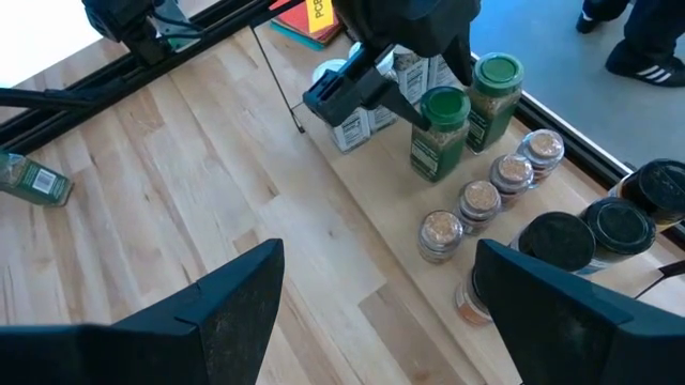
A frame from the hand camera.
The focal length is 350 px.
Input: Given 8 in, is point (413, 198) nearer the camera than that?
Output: no
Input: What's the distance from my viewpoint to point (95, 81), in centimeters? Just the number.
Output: 60.0
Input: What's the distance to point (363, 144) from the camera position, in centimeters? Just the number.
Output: 43.2
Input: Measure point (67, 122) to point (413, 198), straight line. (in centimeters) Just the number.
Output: 59.1
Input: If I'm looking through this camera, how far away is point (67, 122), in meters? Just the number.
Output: 0.577
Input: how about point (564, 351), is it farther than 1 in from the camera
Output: yes
